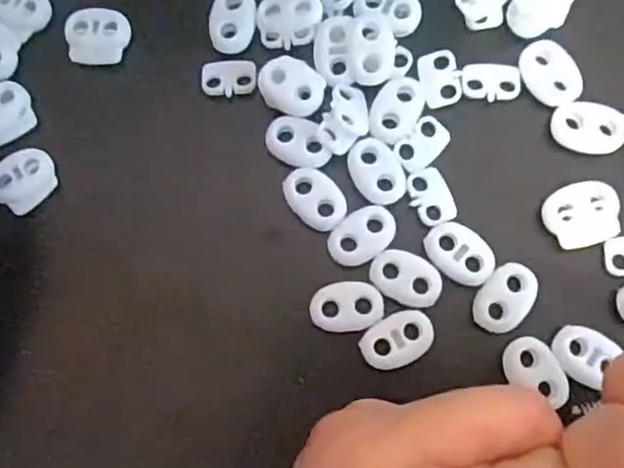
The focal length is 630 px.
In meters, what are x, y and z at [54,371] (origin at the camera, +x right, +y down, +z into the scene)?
(-0.089, 0.048, 0.212)

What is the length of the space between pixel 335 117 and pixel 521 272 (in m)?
0.076

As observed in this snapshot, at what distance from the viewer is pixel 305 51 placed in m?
0.214

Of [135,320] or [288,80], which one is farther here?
[135,320]

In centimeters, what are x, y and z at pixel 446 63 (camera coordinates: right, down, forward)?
(4.4, -5.6, 21.4)

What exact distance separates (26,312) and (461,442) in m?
0.148

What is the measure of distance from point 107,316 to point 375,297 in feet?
0.327

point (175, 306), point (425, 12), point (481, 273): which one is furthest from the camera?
point (175, 306)

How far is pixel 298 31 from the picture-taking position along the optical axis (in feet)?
0.704

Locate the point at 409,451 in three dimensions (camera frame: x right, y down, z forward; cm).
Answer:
(1.9, 4.3, 12.5)

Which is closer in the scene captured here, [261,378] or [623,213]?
[623,213]

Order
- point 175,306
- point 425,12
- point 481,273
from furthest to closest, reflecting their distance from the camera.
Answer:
point 175,306 > point 425,12 > point 481,273

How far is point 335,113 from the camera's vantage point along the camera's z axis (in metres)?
0.206

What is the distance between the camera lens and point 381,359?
19.3 centimetres

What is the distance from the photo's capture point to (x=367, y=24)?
0.689 feet

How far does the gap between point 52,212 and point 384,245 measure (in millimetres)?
113

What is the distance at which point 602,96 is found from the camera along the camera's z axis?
8.23 inches

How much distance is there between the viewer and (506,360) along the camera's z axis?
0.194m

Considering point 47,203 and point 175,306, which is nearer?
point 47,203

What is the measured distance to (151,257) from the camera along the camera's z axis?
23.9 cm

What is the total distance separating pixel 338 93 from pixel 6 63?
115 mm

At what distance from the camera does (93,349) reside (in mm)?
222

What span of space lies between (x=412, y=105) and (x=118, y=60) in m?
0.101
